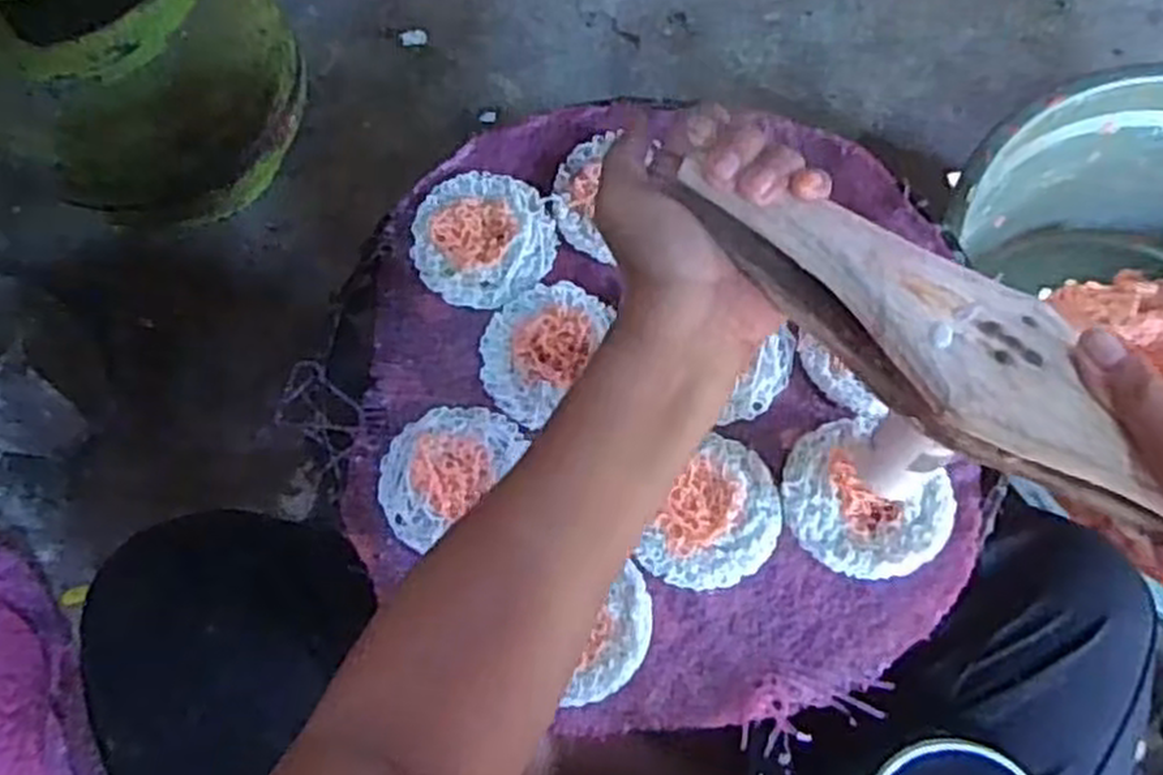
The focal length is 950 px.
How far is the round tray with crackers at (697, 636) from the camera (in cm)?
49.6
